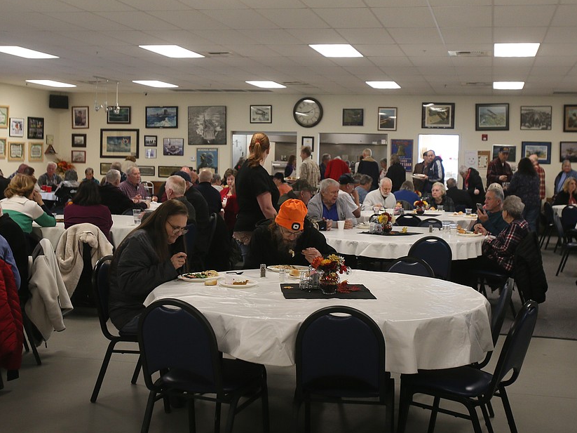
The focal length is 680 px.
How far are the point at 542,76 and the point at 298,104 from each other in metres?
6.40

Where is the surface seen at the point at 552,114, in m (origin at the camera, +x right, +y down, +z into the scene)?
(6.15, -2.37, 15.60)

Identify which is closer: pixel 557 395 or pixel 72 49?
pixel 557 395

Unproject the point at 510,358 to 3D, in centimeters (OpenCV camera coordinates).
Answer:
(110, 70, 331)

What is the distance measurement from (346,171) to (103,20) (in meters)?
6.10

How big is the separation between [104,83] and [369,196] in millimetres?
7865

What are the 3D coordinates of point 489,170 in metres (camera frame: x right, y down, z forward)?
(4.18, -0.96, 14.00)

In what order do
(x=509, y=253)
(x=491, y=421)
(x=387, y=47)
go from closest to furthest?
(x=491, y=421), (x=509, y=253), (x=387, y=47)

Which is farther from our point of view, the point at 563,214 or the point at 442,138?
the point at 442,138

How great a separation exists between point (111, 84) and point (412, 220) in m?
9.73

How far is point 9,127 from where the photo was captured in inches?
652

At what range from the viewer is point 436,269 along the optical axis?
5868 mm

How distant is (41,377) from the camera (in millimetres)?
5006

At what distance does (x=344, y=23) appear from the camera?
26.7 ft

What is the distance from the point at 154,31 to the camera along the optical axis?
912 cm

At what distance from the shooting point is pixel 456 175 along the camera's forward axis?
1628 cm

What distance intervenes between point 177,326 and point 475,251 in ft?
14.1

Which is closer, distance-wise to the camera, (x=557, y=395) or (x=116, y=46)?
(x=557, y=395)

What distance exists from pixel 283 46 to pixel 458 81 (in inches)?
191

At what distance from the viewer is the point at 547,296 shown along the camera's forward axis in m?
8.22

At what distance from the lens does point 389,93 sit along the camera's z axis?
1603 centimetres

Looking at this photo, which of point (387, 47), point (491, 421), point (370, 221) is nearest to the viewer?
point (491, 421)

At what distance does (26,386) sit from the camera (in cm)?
483
